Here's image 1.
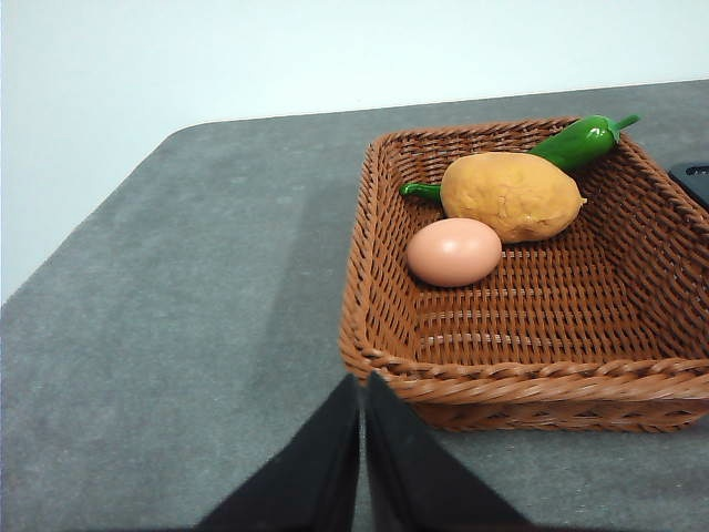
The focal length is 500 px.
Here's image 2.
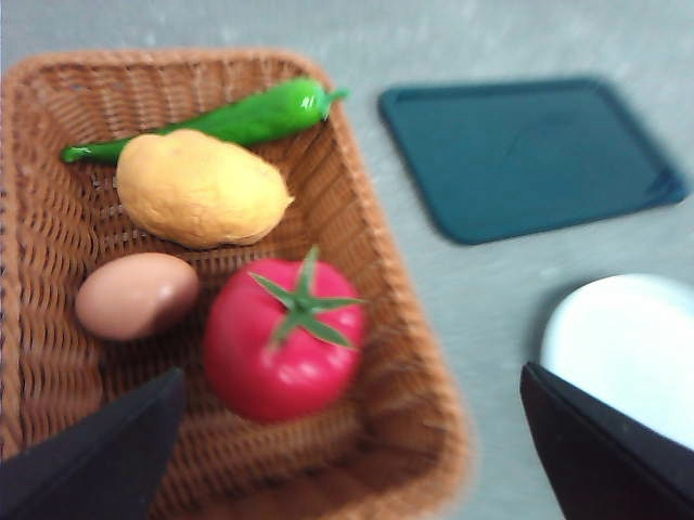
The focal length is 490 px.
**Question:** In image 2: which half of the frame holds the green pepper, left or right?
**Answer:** left

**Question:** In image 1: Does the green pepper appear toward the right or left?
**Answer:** right

